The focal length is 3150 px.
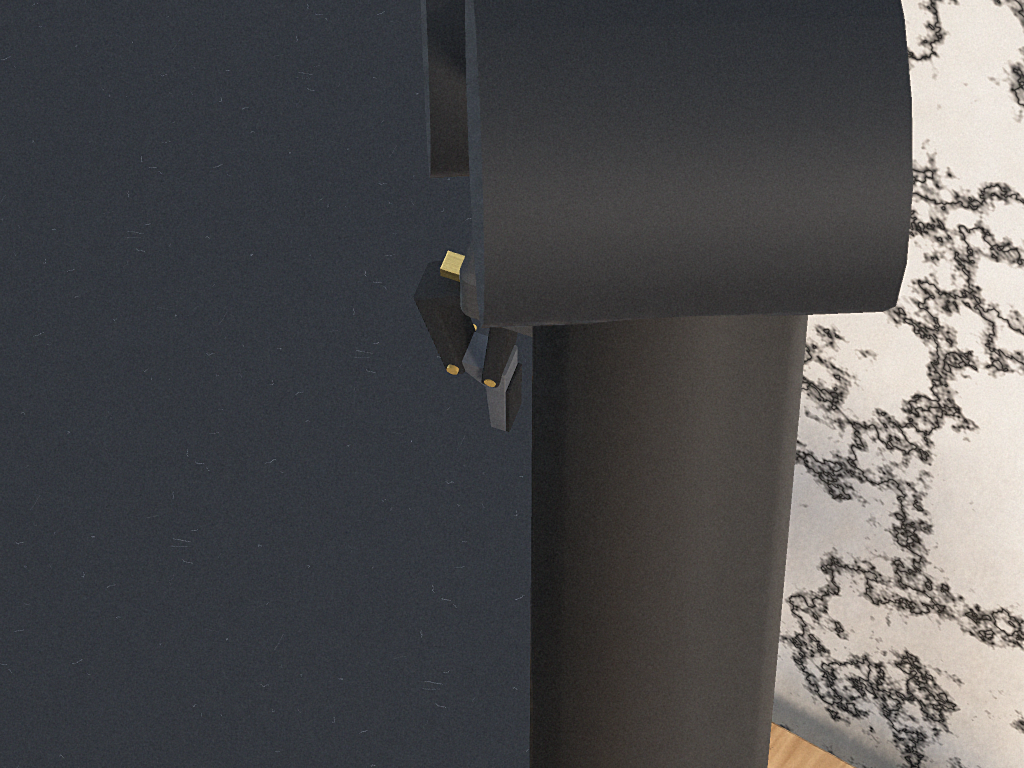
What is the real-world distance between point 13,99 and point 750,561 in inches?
82.90

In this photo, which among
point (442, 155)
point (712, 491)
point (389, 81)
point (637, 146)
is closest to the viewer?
point (637, 146)

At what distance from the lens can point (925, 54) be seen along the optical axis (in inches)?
42.12

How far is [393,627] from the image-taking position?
7.896ft

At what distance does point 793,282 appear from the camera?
2.245ft

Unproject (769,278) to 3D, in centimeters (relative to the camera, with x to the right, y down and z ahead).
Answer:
(5.6, -2.3, 68.2)

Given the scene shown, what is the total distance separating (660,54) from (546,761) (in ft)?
0.790

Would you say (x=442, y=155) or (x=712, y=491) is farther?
(x=442, y=155)

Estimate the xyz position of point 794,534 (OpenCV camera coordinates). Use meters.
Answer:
(0.116, 0.062, 1.290)

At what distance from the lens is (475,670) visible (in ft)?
7.809

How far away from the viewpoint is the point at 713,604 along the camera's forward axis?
2.529 feet

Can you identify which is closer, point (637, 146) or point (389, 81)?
point (637, 146)

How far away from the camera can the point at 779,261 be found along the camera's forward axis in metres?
0.678

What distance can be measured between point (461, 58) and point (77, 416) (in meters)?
1.656

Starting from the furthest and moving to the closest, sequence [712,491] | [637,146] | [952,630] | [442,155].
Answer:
1. [952,630]
2. [442,155]
3. [712,491]
4. [637,146]

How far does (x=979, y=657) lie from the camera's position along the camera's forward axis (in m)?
1.270

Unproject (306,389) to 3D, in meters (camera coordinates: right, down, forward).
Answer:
(-0.168, 0.004, 2.567)

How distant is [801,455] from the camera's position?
1.253 m

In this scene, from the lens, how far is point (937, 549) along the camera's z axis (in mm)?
1241

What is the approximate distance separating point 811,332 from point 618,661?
435mm

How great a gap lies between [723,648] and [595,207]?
16.0cm

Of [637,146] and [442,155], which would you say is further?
[442,155]

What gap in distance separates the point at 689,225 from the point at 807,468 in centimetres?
59.5
